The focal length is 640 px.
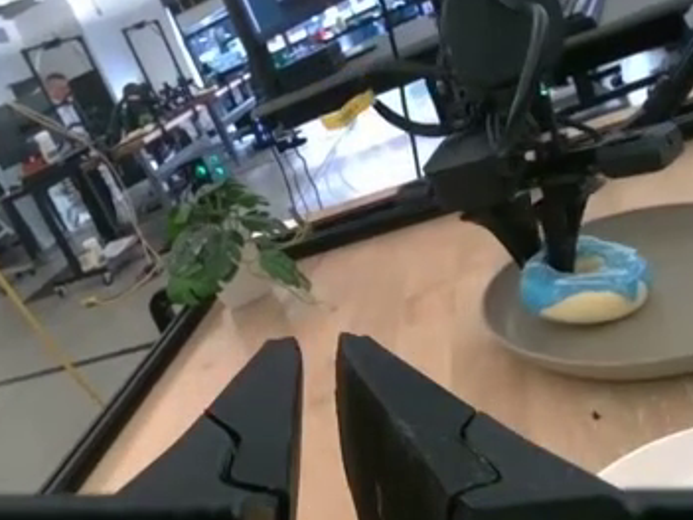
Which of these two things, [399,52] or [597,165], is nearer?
[597,165]

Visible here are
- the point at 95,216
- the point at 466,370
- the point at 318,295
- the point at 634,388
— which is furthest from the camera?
the point at 95,216

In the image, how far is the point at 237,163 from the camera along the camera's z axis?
4119mm

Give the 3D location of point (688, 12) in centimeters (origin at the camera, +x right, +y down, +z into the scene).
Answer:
(47.5, -34.9, 96.3)

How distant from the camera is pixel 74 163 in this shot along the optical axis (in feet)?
12.116

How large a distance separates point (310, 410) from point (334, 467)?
7.2 centimetres

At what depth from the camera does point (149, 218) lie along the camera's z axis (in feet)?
12.343

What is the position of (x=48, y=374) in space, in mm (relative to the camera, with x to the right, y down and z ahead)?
(-1329, 515, 2703)

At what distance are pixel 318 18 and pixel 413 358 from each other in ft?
3.113

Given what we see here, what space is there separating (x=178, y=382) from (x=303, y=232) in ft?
0.748

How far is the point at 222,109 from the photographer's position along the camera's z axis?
4.096m

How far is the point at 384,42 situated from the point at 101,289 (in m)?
2.800

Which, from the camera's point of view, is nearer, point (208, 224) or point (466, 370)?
point (466, 370)

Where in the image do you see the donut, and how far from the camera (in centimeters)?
(587,285), 42.6 centimeters

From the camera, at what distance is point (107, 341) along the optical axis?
280.6 cm

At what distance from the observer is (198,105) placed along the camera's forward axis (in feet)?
13.371

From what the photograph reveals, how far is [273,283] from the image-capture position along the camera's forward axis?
68.8cm

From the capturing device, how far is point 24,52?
13.370ft
